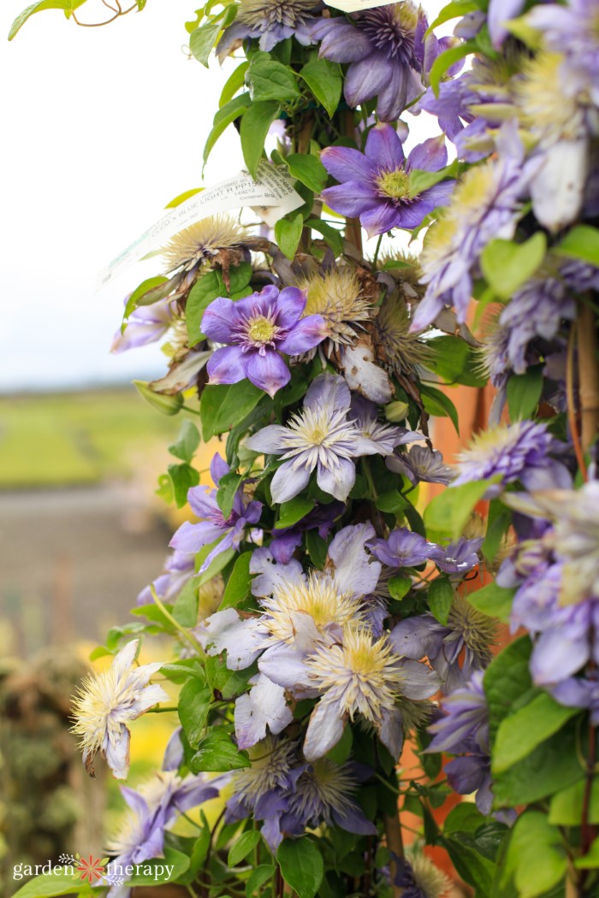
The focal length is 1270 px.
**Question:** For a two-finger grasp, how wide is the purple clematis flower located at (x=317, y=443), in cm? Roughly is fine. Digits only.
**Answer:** 9

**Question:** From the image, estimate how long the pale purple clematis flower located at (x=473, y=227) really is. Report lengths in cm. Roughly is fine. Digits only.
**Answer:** 14

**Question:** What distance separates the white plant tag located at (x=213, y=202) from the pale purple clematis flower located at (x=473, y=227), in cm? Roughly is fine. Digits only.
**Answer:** 27

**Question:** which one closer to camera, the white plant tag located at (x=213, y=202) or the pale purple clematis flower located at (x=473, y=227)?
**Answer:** pale purple clematis flower

